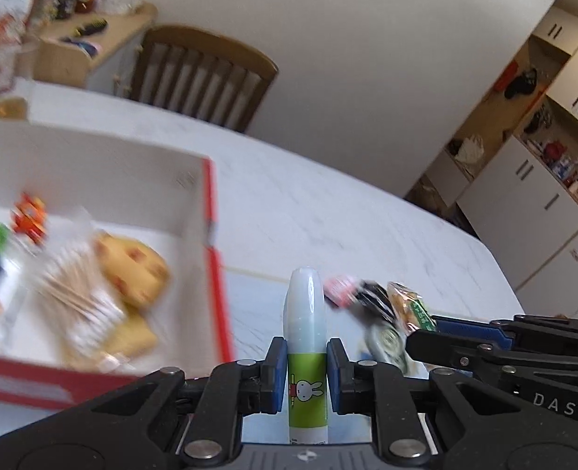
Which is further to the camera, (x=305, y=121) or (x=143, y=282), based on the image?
(x=305, y=121)

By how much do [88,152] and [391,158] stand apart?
1.360m

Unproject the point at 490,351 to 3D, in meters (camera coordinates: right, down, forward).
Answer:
(0.103, 0.058, 0.150)

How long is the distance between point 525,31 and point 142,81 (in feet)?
4.837

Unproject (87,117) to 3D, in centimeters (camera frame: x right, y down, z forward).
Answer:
(-31.0, -18.6, 45.3)

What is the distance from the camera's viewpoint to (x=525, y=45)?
7.539 feet

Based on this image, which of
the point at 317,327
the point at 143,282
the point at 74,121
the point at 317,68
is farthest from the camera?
the point at 317,68

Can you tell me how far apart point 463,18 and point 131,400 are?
1446 millimetres

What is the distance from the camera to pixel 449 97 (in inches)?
49.61

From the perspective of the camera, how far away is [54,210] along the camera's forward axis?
1.006 feet

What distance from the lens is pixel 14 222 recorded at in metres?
0.268

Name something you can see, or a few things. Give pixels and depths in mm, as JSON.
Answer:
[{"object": "glue stick", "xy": [306, 324], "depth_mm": 141}, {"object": "red box", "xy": [197, 286], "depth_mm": 266}, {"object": "yellow pouch", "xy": [132, 269], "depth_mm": 244}]

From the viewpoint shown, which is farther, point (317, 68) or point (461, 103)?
point (461, 103)

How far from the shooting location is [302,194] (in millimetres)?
560

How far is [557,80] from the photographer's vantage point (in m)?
1.874

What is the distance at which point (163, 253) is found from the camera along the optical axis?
0.353 metres

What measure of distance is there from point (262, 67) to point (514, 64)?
8.829ft

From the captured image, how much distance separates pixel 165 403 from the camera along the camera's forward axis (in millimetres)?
76
